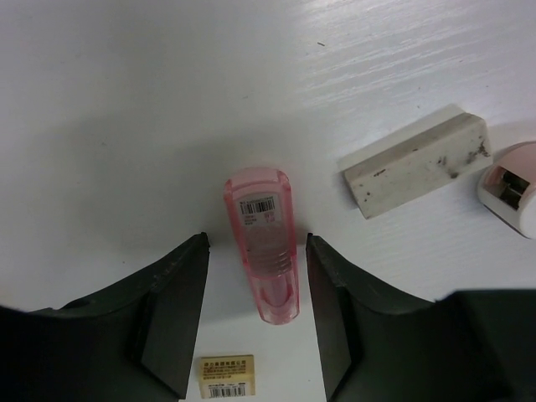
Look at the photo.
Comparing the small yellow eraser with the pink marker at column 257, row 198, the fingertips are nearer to the pink marker.
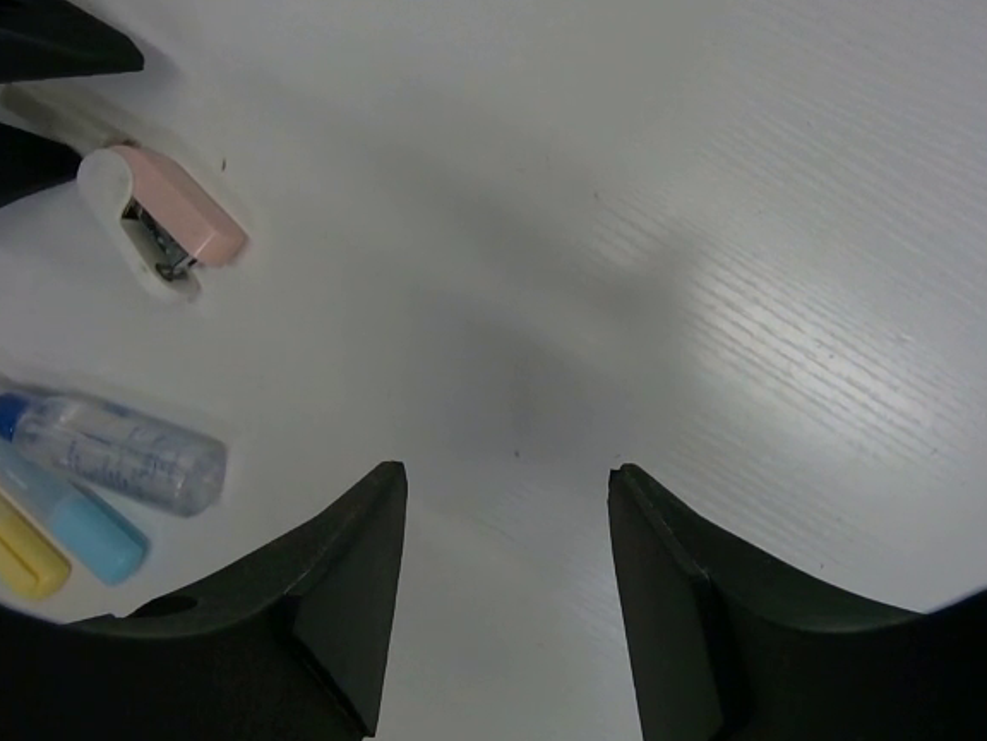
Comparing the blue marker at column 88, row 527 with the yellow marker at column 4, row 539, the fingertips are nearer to the blue marker.
